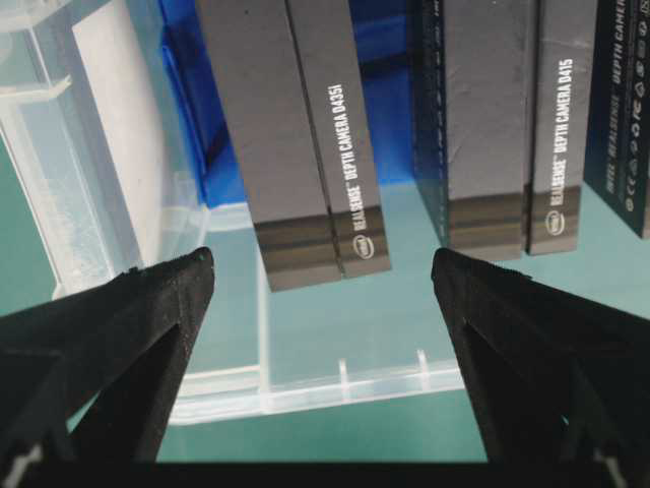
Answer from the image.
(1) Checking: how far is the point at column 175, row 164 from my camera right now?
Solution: 29.4cm
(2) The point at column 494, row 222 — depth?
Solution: 26.4cm
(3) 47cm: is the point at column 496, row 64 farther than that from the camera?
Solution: no
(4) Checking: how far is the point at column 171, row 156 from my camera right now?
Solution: 28.9cm
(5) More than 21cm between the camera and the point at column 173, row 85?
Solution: yes
